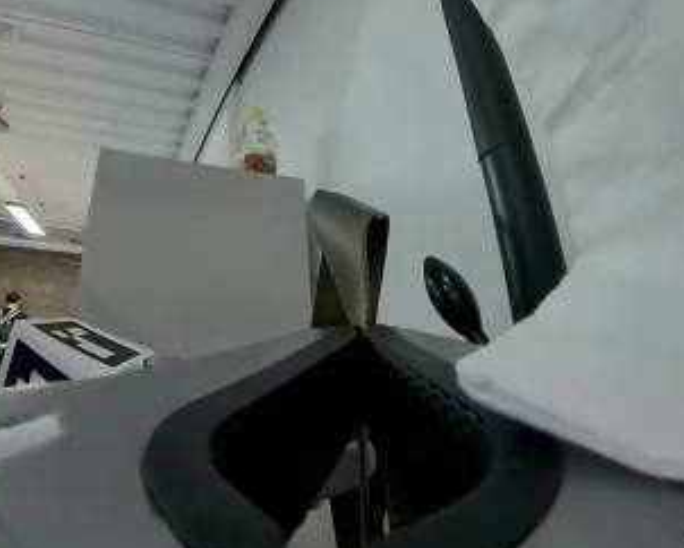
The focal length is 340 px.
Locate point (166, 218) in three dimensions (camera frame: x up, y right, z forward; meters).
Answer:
(0.083, -0.302, 0.556)

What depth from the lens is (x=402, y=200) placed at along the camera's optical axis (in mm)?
540

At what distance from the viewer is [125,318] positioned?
0.51 m

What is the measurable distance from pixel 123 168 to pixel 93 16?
4.086ft

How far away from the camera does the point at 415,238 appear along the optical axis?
517 millimetres

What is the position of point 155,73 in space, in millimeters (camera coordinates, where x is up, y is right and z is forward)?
(968, -1002, 1452)

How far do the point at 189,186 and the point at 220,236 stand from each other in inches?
4.23

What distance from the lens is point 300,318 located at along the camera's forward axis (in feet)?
2.17

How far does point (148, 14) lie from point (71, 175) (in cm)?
186.3

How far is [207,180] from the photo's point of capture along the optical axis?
60.2 cm

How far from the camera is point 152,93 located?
1601 mm

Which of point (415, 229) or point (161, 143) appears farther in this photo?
point (161, 143)

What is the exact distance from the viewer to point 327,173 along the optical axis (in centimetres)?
73.2

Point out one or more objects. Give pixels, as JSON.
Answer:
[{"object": "flat olive strap", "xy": [345, 277]}, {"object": "pole", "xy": [503, 143]}, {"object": "black hook knob", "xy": [451, 293]}]

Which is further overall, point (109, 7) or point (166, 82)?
point (166, 82)

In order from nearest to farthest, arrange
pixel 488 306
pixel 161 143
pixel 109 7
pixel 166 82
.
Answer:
pixel 488 306
pixel 109 7
pixel 166 82
pixel 161 143

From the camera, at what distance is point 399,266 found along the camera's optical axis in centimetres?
55.0

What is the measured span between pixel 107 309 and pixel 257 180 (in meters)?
0.35
